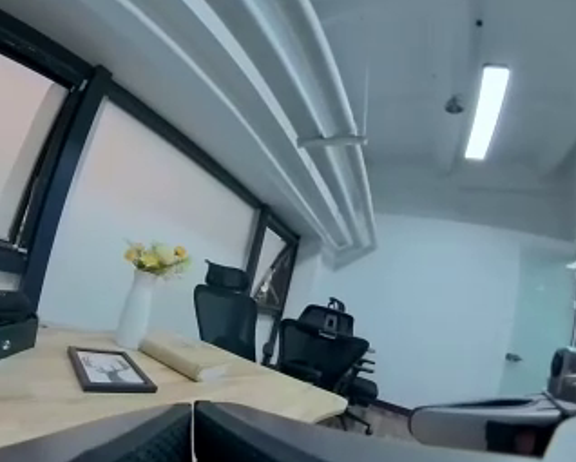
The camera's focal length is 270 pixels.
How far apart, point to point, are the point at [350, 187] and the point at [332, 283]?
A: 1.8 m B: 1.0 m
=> A: 1.8 m
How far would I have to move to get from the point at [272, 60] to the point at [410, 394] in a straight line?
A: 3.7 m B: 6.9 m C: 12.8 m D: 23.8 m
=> A: 3.7 m
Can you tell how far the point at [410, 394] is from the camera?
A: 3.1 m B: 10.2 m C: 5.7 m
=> A: 3.1 m
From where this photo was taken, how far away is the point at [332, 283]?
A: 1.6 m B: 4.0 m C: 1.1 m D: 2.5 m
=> B: 4.0 m
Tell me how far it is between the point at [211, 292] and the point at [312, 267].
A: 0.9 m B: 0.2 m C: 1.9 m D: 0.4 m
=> C: 1.9 m
